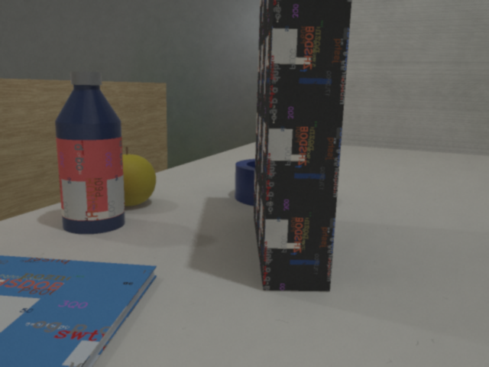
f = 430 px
Which is closest to the camera between the bottle at (89, 159) and point (33, 287)?
point (33, 287)
Compared to point (484, 110), how much farther from the lens is point (14, 53) in inches? Number only.
88.9
Camera-to-point (336, 53) range in inches? Number only.
11.5
Which is nearer to the camera, would you say: point (311, 215) or point (17, 345)?
point (17, 345)
Give me the range from the camera to point (181, 49). Answer in inches. Number only.
120.4
Judging from the image, how far is point (336, 53) from the bottle at (89, 159) in inches? Number only.
10.4
